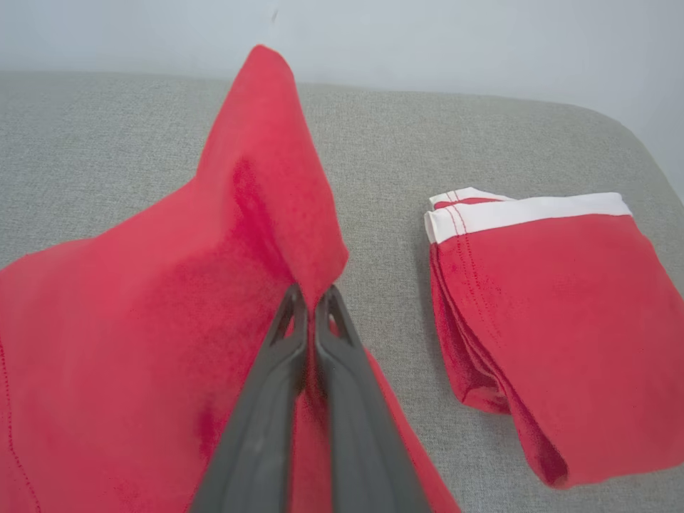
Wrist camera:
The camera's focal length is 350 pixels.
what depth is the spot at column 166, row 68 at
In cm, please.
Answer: ~48.5 cm
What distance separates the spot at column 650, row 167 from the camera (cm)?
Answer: ~37.5 cm
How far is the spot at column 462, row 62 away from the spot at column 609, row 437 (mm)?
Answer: ~480 mm
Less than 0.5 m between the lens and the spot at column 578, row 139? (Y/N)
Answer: Y
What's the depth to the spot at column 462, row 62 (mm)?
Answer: ~486 mm
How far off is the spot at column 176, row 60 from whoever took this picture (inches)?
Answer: ~18.8 in
